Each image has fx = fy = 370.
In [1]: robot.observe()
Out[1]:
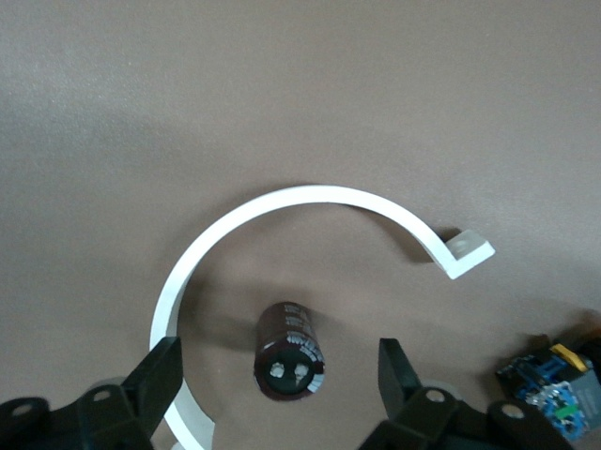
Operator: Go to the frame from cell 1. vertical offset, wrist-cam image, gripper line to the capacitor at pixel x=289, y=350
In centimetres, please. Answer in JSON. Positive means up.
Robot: {"up_cm": 1.4}
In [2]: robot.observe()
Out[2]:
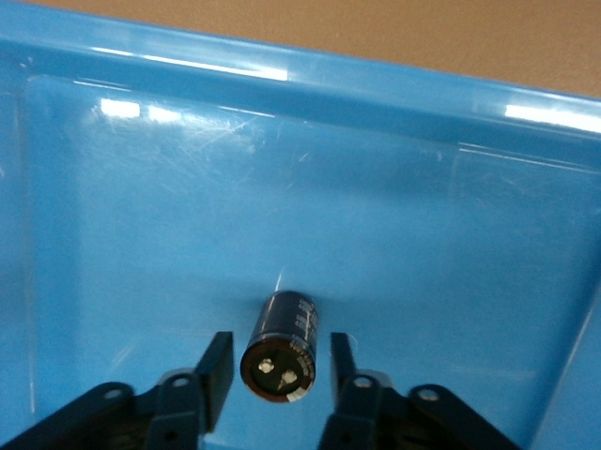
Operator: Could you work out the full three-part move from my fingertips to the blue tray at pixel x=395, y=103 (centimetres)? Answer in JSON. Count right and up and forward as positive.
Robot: {"right_cm": 4.5, "up_cm": 11.1, "forward_cm": -1.9}
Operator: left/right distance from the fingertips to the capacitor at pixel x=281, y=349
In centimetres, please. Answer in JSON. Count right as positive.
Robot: {"right_cm": 0.2}
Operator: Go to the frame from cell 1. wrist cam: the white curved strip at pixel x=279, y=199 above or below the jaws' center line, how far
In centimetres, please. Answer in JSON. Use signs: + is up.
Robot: {"up_cm": 7.5}
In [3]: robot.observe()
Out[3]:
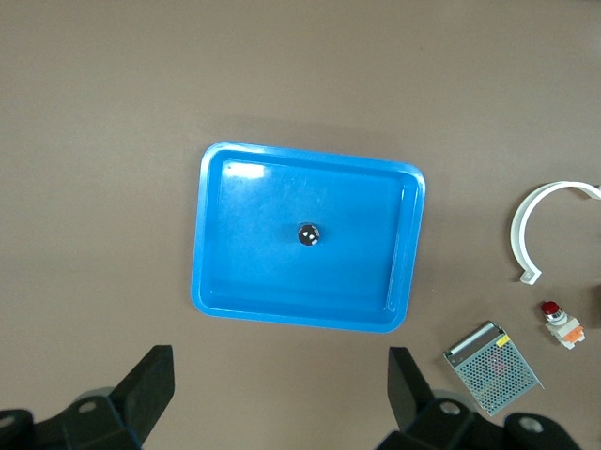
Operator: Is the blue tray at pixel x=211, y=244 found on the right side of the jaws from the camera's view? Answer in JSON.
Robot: {"estimate": false}
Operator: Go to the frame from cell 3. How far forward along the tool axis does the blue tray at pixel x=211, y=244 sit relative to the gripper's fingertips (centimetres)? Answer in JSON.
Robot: {"estimate_cm": 40.1}
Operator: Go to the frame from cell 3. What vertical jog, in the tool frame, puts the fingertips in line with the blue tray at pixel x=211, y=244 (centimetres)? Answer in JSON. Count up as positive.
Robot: {"up_cm": 0.4}
